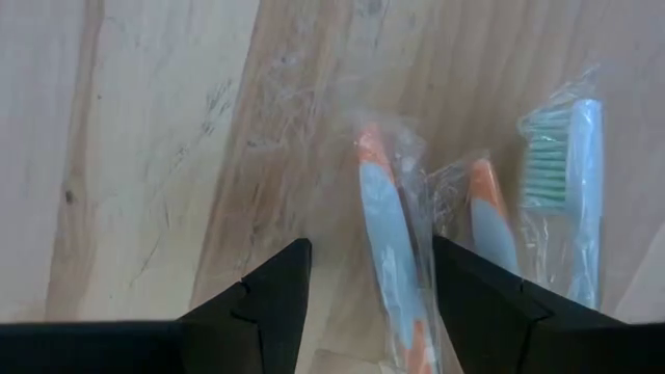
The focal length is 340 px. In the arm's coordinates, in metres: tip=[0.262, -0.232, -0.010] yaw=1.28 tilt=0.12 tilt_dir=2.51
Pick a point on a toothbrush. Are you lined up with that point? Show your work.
Toothbrush: at (393, 258)
Going straight down, the gripper lands at: (366, 248)
Error right in the image ≈ 0.009 m
Error up in the image ≈ -0.002 m
Image right, in the arm's axes = (cos(yaw), sin(yaw)) = (cos(1.28), sin(1.28)) = (0.287, 0.958)
Image up, in the arm's axes = (-sin(yaw), cos(yaw)) = (-0.958, 0.287)
Move = error right · image right + error up · image up = 0.009 · (0.287, 0.958) + (-0.002) · (-0.958, 0.287) = (0.004, 0.008) m
Goal = tip + move = (0.262, -0.232) + (0.004, 0.008) = (0.266, -0.224) m
Length of the move = √(0.004² + 0.008²) = 0.009 m
Lined up (within 0.02 m)? 0.009 < 0.02, so yes
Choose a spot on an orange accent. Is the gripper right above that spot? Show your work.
Orange accent: at (485, 190)
Going straight down, the gripper lands at: (366, 248)
Error right in the image ≈ 0.037 m
Error up in the image ≈ 0.019 m
Image right, in the arm's axes = (cos(yaw), sin(yaw)) = (cos(1.28), sin(1.28)) = (0.287, 0.958)
Image up, in the arm's axes = (-sin(yaw), cos(yaw)) = (-0.958, 0.287)
Move = error right · image right + error up · image up = 0.037 · (0.287, 0.958) + 0.019 · (-0.958, 0.287) = (-0.008, 0.041) m
Goal = tip + move = (0.262, -0.232) + (-0.008, 0.041) = (0.254, -0.191) m
Length of the move = √((-0.008)² + 0.041²) = 0.042 m
Lined up (within 0.02 m)? 0.042 ≥ 0.02, so no
